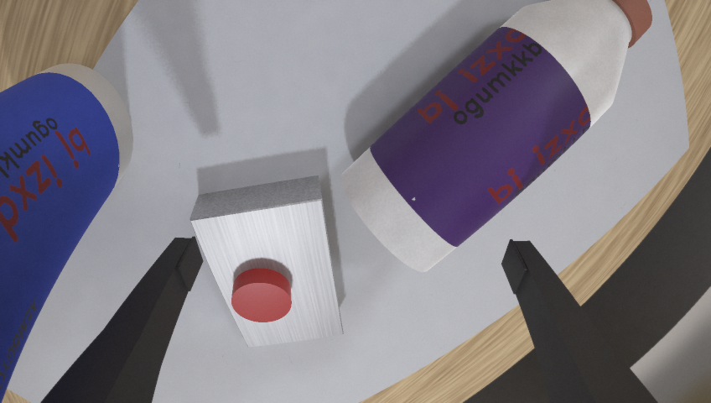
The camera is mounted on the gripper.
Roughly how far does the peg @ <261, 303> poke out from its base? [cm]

0.9

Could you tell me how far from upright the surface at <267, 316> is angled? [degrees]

90

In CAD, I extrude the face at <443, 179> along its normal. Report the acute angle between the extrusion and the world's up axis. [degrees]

31

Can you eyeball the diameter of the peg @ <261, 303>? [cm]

2.7

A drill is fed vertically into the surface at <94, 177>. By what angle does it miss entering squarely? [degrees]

90

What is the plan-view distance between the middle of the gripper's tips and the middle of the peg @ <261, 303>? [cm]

5.7

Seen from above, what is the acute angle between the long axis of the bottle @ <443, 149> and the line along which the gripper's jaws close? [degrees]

45

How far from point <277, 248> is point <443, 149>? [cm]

7.8

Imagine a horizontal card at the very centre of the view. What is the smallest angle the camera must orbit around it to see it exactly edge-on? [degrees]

55

